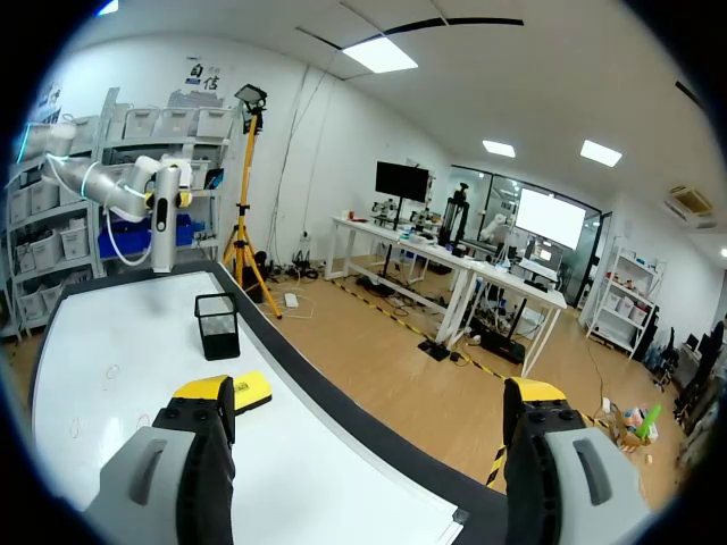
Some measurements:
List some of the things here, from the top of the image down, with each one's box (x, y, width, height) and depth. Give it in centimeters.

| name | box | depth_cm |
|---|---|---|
| white storage bin | [197, 107, 36, 32] | 122.3 |
| yellow tripod | [224, 112, 58, 207] | 167.2 |
| black monitor | [375, 161, 54, 41] | 236.0 |
| white projection screen | [516, 188, 69, 62] | 144.8 |
| black mesh pen holder | [194, 293, 46, 68] | 32.4 |

